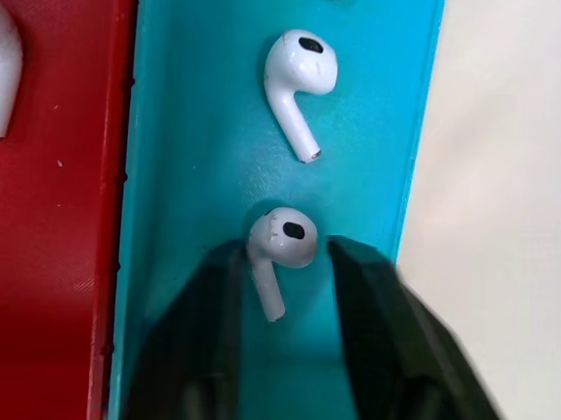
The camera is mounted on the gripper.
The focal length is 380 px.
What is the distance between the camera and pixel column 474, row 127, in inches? ~4.9 inches
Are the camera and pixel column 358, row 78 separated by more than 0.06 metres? Yes
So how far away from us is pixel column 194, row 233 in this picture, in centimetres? ~10.2 centimetres
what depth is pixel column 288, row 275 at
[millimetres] ~105 millimetres
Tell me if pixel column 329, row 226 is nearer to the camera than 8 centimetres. No
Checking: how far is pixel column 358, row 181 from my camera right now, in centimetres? ~11.2 centimetres
